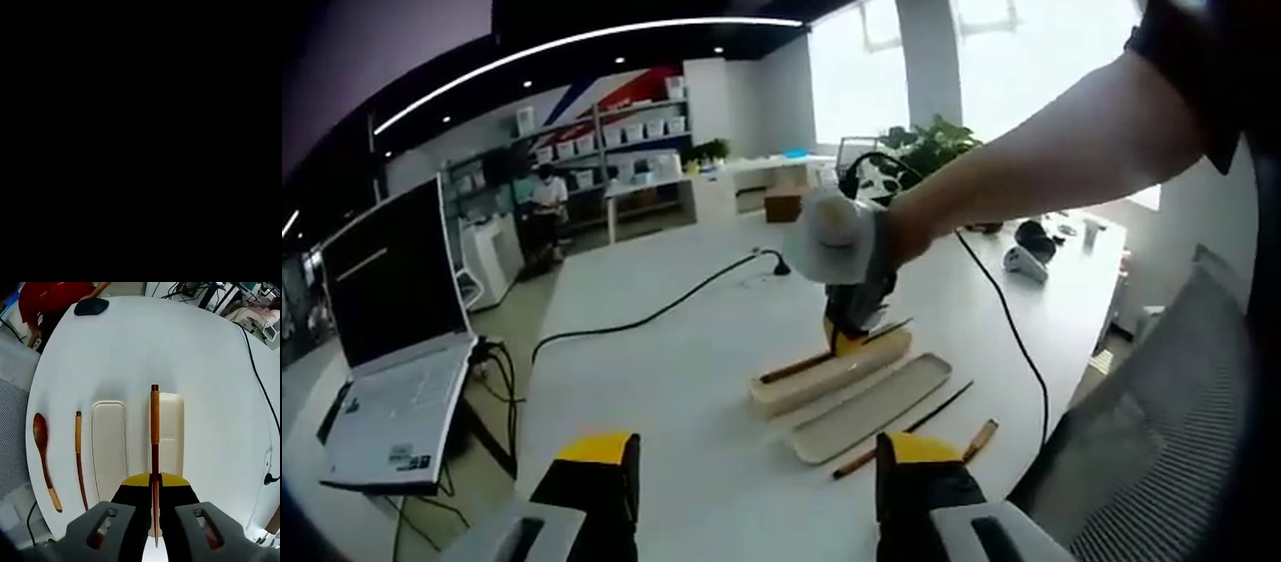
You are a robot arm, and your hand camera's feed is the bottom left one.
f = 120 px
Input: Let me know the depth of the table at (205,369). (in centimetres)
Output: Roughly 20.0 centimetres
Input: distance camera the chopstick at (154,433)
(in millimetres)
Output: Roughly 119 millimetres
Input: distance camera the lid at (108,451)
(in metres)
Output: Roughly 0.176 metres
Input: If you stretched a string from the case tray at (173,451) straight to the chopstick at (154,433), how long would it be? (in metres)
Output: Roughly 0.073 metres
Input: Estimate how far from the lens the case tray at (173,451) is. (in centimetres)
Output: Roughly 17.5 centimetres
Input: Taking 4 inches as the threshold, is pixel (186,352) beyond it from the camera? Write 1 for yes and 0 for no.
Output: 1
